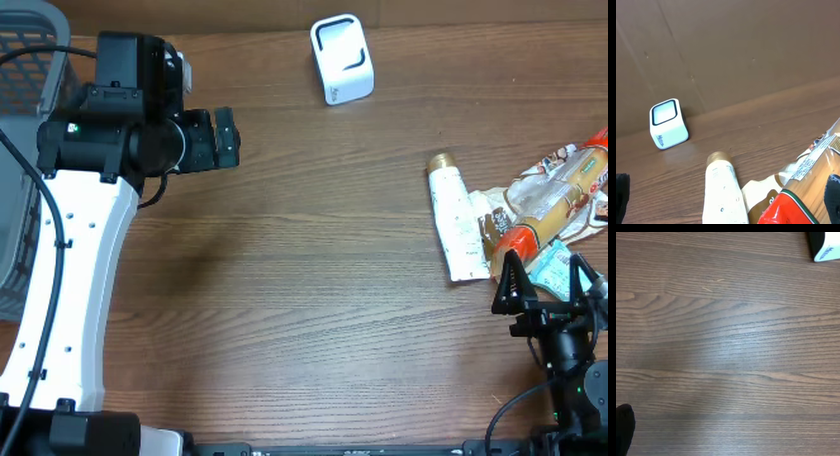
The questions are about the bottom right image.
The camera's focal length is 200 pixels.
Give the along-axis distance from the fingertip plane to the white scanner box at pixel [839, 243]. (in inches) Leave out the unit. 11.8
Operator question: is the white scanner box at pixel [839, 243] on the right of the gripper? yes
